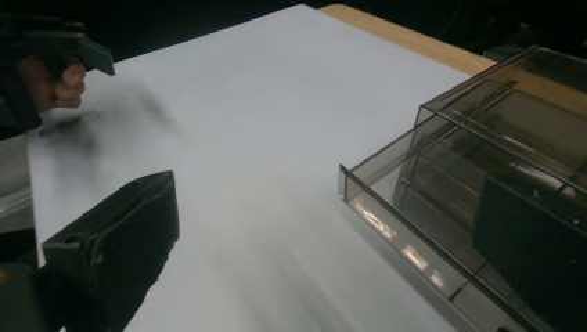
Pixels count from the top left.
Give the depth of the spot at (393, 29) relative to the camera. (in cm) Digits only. 54.3
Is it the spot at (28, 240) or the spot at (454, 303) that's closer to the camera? spot at (454, 303)
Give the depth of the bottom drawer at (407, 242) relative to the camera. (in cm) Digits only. 14.5
